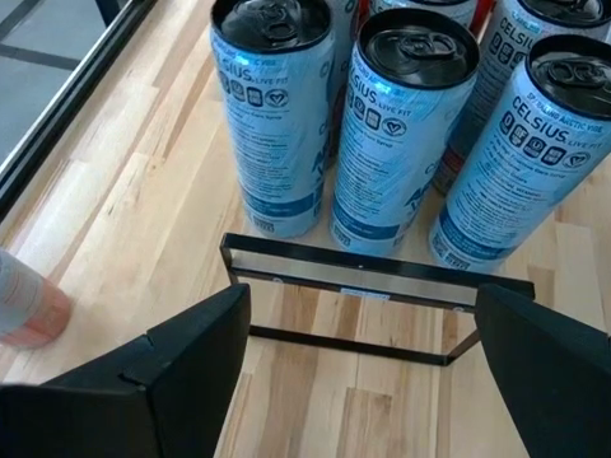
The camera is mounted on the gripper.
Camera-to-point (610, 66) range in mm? 172
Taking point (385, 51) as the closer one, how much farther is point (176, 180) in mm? 333
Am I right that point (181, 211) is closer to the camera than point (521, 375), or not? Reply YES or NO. NO
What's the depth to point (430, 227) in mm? 299
